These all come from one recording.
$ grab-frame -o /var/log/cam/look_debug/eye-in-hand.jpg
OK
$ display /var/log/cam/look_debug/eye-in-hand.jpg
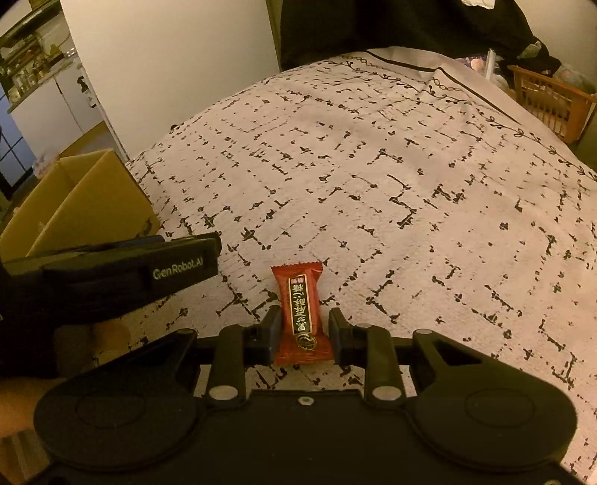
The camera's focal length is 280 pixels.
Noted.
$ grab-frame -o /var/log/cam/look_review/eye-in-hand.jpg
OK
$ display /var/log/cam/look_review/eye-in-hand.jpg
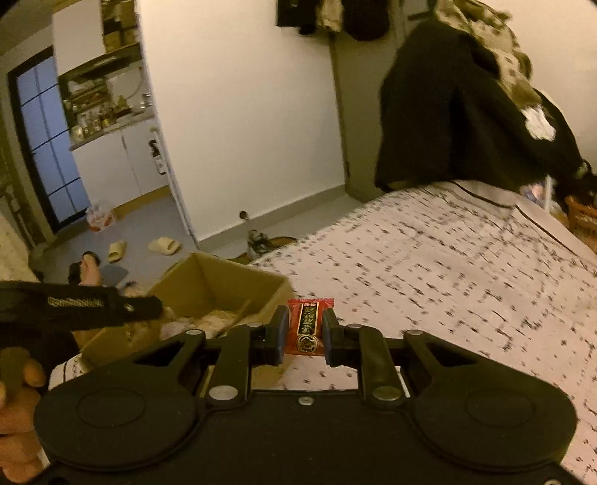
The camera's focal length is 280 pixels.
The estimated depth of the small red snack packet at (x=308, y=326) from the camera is 5.0 inches.
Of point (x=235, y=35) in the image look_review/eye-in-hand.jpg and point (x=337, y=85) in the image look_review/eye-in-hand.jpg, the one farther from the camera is point (x=337, y=85) in the image look_review/eye-in-hand.jpg.
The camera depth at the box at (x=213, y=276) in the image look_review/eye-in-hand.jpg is 13.1 inches.
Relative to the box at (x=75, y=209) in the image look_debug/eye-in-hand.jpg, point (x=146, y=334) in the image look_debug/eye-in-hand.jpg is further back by 1.2 inches.
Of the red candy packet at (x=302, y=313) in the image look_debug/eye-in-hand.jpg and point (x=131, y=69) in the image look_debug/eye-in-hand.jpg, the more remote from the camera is point (x=131, y=69) in the image look_debug/eye-in-hand.jpg.
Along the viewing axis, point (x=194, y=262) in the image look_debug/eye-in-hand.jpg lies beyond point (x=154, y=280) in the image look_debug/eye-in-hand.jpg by 0.9 inches.
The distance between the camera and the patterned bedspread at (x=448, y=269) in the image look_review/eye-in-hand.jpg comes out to 13.6 inches.
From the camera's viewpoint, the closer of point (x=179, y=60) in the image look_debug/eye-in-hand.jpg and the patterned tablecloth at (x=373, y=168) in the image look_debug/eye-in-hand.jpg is the patterned tablecloth at (x=373, y=168) in the image look_debug/eye-in-hand.jpg.
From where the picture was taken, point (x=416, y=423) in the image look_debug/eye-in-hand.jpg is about 1.7 inches away.
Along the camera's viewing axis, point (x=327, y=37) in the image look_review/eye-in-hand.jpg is 46.4 inches out.
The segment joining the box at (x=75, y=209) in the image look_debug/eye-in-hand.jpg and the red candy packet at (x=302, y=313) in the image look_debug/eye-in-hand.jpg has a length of 7.1 inches.
